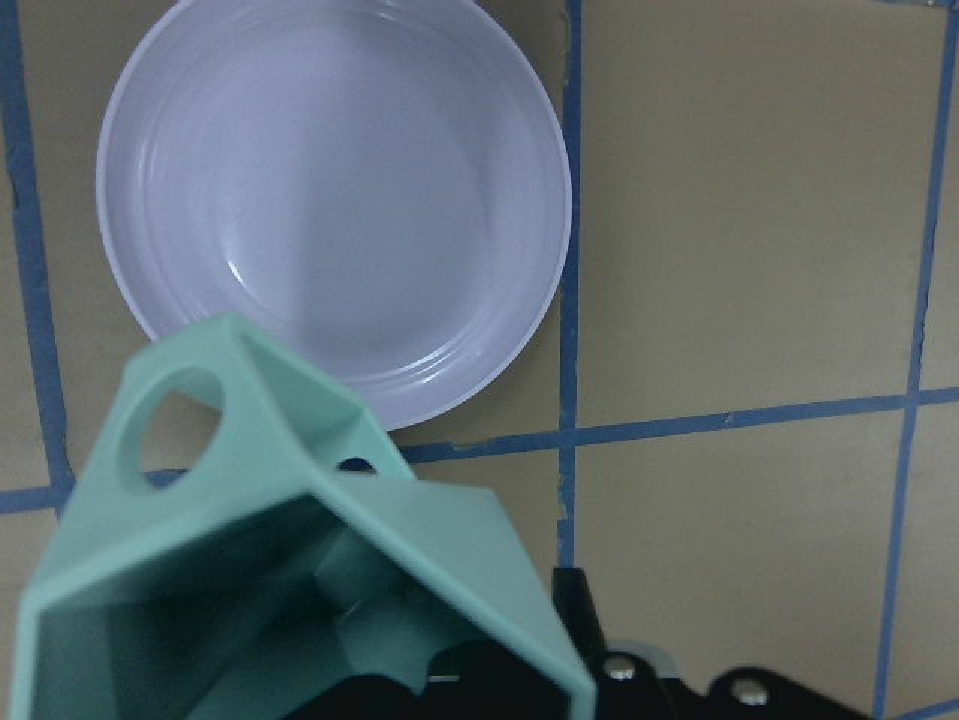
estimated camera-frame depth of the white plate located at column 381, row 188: 31 centimeters
